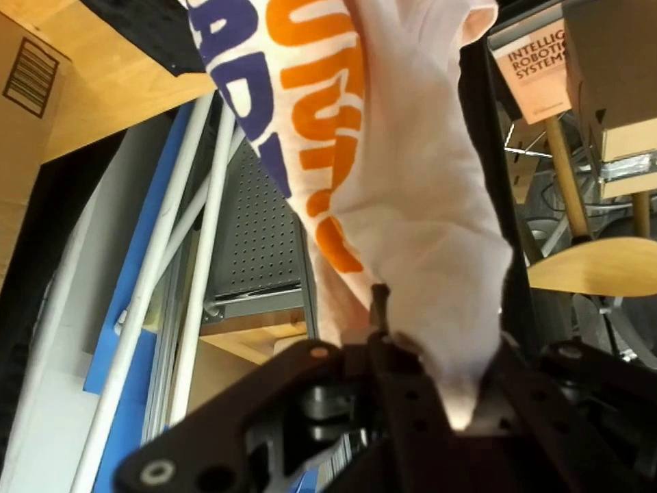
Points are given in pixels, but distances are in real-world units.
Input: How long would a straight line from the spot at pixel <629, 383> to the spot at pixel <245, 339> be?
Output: 1098 mm.
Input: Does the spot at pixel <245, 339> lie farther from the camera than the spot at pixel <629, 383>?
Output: Yes.
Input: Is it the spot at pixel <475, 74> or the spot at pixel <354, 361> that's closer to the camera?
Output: The spot at pixel <354, 361>.
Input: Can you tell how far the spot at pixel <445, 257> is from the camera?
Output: 134 mm.
